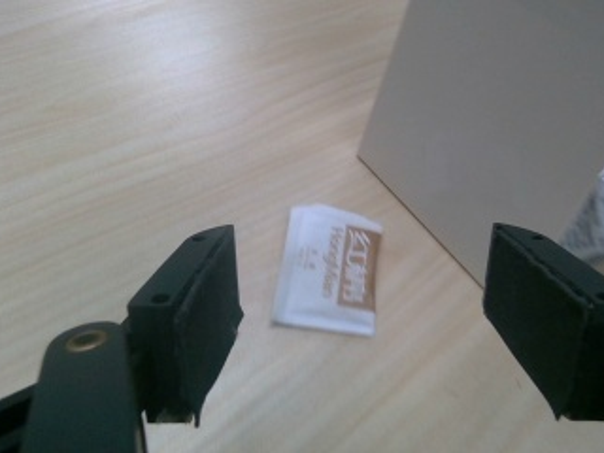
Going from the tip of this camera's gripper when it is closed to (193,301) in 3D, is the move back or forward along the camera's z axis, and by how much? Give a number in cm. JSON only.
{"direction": "back", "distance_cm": 4.0}

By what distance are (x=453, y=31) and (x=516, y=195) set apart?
7.2cm

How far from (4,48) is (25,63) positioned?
18 millimetres

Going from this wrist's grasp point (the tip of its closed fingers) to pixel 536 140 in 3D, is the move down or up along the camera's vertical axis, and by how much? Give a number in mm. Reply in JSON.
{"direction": "up", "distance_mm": 40}

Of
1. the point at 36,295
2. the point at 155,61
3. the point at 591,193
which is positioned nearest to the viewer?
the point at 591,193

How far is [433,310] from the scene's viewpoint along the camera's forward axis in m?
0.202

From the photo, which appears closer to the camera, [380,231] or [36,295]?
[36,295]

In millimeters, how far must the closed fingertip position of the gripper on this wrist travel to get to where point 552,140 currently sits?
93

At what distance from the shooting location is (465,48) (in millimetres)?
159

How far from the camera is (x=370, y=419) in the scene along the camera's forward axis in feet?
0.566

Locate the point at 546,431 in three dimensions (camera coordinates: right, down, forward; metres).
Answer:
(0.110, 0.093, 0.178)

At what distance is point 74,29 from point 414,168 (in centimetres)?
23.8

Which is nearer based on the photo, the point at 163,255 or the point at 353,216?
the point at 163,255

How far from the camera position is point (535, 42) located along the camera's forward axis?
0.137 m

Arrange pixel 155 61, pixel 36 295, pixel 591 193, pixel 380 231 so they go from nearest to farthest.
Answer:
1. pixel 591 193
2. pixel 36 295
3. pixel 380 231
4. pixel 155 61

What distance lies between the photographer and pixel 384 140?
224mm

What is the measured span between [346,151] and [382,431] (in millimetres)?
156

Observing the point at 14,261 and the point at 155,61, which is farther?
the point at 155,61

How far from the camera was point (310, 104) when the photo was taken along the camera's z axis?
10.64 inches

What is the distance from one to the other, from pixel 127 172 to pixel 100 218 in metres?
0.030

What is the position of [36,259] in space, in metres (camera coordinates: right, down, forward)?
(-0.120, 0.015, 0.191)

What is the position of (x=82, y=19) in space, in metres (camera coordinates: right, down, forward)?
(-0.147, -0.139, 0.281)

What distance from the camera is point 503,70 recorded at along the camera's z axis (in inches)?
5.93

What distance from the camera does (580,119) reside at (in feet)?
0.443

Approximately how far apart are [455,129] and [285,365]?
0.129 m

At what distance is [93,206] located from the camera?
209mm

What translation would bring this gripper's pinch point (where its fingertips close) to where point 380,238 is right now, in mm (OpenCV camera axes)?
(27, -1, 108)
